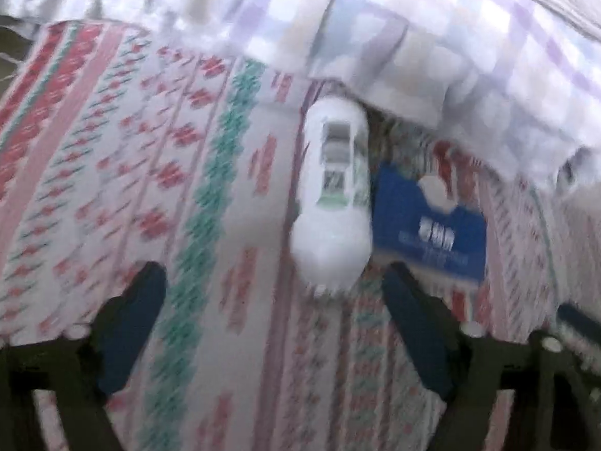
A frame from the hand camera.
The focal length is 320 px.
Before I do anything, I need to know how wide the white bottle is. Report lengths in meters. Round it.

~0.03 m

